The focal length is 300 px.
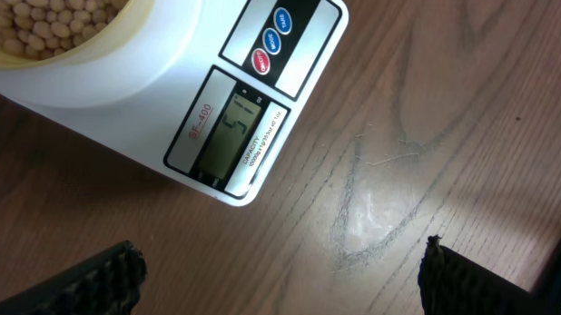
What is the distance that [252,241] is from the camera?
0.213 meters

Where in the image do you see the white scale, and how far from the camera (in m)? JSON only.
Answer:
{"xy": [158, 83], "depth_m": 0.172}

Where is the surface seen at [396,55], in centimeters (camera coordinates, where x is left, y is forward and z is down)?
(-8.5, 21.4, -7.4)

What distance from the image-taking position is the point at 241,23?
17.9 centimetres

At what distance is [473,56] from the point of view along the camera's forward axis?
22.1 centimetres

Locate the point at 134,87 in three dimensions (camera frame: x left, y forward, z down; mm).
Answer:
(78, 159, -38)

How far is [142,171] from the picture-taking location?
0.200 meters

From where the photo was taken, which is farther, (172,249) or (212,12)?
(172,249)

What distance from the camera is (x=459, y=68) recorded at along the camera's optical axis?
0.724ft

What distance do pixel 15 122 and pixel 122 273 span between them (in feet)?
0.553

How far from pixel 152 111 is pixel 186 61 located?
0.117 feet

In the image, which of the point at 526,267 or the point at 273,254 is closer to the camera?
the point at 273,254

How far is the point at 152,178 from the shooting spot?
20.1 centimetres

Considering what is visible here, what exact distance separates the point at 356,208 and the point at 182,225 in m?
0.126

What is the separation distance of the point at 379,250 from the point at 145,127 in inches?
7.32

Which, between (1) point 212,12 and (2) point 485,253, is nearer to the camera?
(1) point 212,12

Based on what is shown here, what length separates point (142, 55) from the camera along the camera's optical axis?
0.152 m

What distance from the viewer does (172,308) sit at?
210 mm
